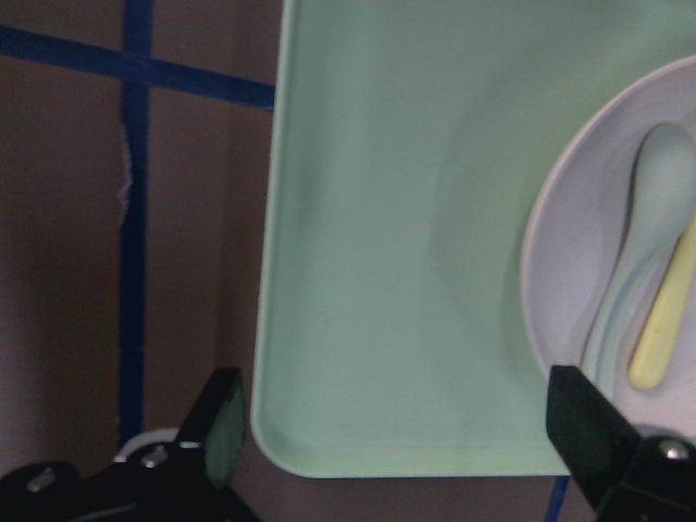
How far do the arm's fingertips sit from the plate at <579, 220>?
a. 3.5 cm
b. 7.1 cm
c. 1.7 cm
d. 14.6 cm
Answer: d
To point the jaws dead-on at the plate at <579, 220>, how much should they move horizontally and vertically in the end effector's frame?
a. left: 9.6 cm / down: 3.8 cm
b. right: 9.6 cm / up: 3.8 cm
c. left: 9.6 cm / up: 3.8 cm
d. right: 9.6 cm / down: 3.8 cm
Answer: b
